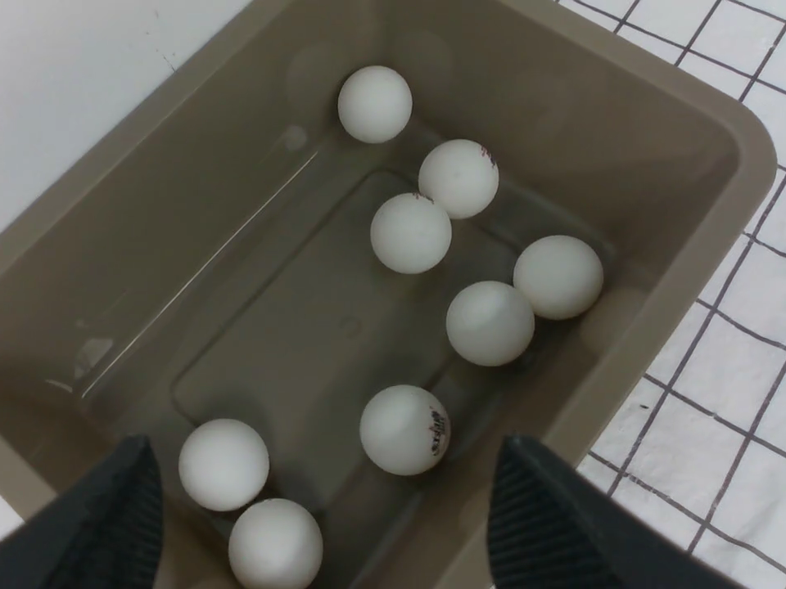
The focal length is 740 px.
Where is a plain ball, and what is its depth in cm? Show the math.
Location: (557, 276)
Endpoints: (535, 242), (585, 310)
Size in pixels = √((585 − 535)² + (310 − 242)²) = 84 px
Real size ≈ 4.1 cm
Distance from the camera = focal length × real size ÷ size in pixels = 740 × 4.1 ÷ 84 = 36.1 cm
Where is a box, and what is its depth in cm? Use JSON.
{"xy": [182, 299], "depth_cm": 39.7}
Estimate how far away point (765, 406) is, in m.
0.353
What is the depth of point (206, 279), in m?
0.400
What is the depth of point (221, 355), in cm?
38.7
